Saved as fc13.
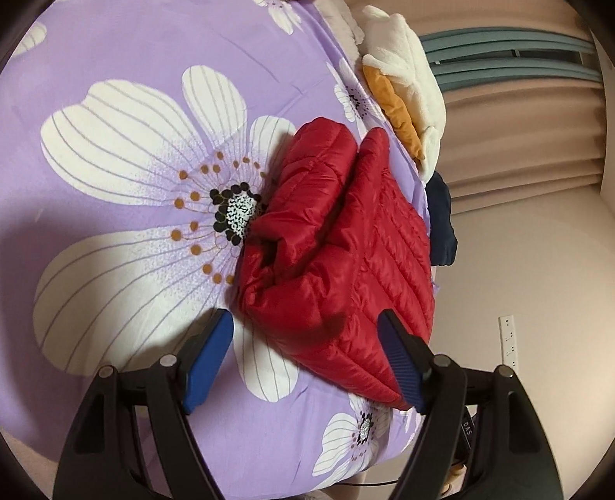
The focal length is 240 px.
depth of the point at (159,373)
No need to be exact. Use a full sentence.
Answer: The distance from the camera to the point at (159,373) comes out to 0.06 m.
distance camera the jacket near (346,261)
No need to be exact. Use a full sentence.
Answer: From the viewpoint of this photo, the jacket near (346,261) is 0.13 m away.
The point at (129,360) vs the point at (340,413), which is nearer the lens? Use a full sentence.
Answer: Of the point at (129,360) and the point at (340,413), the camera is closer to the point at (129,360).
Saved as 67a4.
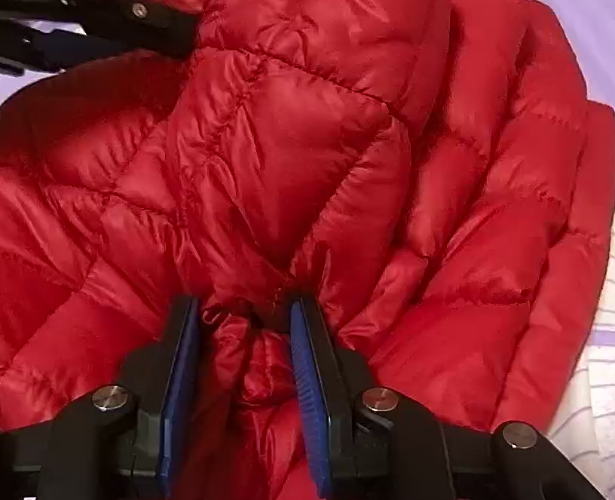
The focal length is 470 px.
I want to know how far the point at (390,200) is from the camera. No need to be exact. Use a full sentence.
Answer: The distance from the camera to the point at (390,200) is 0.12 m.
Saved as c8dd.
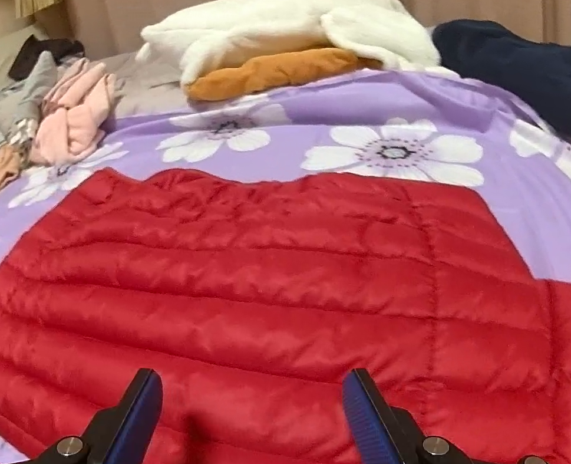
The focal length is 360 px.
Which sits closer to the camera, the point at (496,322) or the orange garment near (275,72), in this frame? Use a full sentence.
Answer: Between the point at (496,322) and the orange garment near (275,72), the one closer to the camera is the point at (496,322).
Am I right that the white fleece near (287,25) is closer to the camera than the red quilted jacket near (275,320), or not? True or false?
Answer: false
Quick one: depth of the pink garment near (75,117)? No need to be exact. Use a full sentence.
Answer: The camera is separated from the pink garment near (75,117) by 0.66 m.
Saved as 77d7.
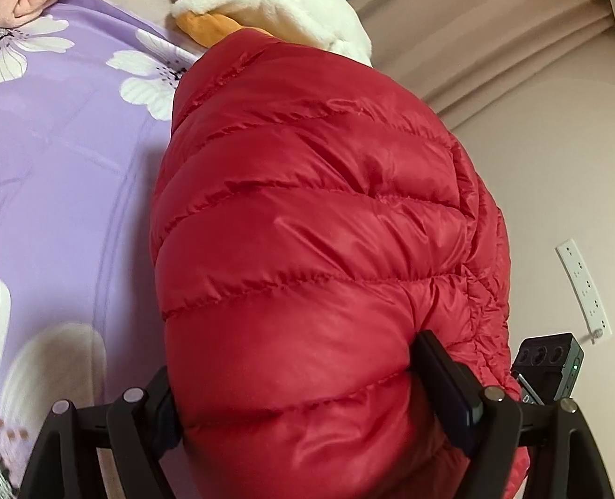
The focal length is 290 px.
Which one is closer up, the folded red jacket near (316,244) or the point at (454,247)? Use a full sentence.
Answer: Between the point at (454,247) and the folded red jacket near (316,244), the nearer to the camera turns out to be the folded red jacket near (316,244).
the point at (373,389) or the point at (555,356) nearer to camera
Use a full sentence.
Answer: Looking at the point at (373,389) and the point at (555,356), what sits nearer the lens is the point at (373,389).
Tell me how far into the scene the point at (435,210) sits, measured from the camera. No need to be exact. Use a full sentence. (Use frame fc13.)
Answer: The distance from the camera to the point at (435,210) is 0.72 m.
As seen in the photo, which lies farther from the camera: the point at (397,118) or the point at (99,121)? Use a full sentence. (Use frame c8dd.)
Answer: Of the point at (397,118) and the point at (99,121), the one farther from the camera is the point at (99,121).
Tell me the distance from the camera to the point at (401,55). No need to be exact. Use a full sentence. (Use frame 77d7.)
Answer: The point at (401,55) lies at roughly 1.03 m from the camera.
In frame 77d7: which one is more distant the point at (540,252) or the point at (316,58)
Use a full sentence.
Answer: Comparing how far the point at (540,252) and the point at (316,58) are from the camera, the farther is the point at (540,252).
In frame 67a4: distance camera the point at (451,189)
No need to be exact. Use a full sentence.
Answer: Along the camera's viewing axis, the point at (451,189) is 0.13 m out.
